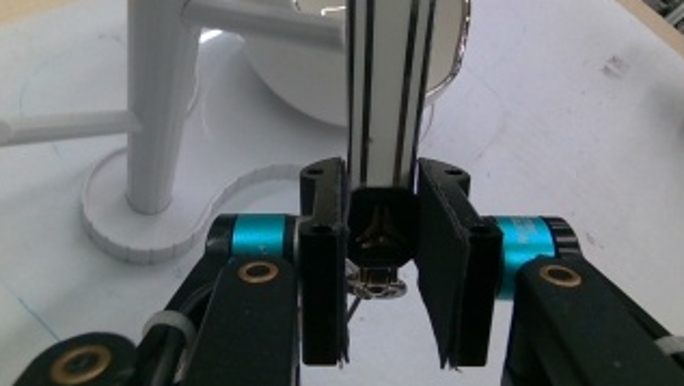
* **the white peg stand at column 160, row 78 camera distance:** 14 cm
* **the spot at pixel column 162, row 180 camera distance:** 19 cm
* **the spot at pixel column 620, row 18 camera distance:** 58 cm
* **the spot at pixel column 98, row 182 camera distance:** 21 cm
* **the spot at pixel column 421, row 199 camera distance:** 9 cm
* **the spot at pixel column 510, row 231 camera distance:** 7 cm
